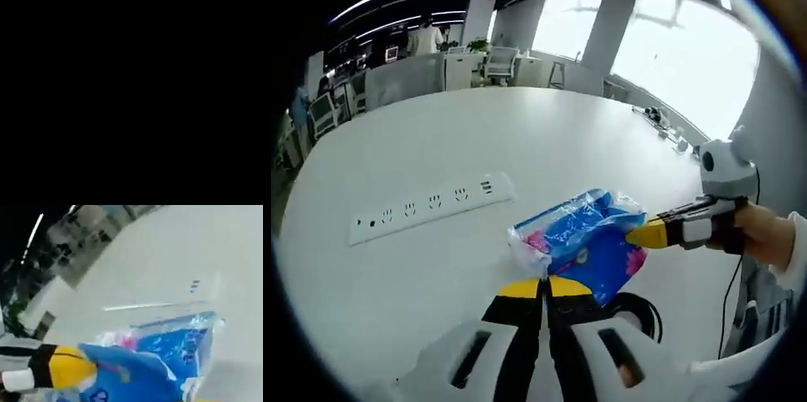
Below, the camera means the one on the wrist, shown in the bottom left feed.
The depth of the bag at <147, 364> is 13.9cm.
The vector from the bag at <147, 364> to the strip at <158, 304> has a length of 19.5cm.
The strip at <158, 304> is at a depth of 32.7cm.
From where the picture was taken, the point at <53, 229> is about 485.5cm away.
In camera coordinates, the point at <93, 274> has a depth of 83.1cm.
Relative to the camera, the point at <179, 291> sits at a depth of 30.8cm.
